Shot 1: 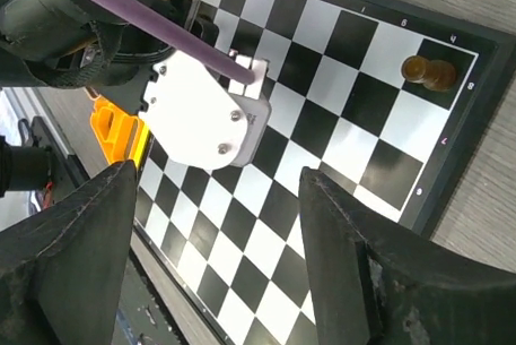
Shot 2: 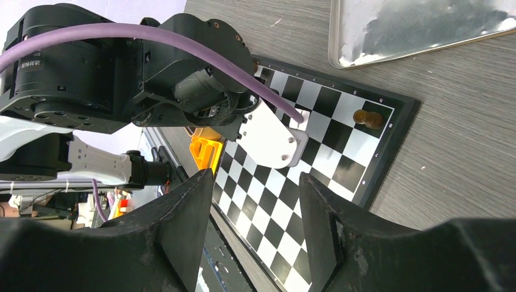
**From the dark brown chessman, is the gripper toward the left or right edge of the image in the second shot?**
left

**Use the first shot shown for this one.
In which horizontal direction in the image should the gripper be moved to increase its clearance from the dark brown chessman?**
left

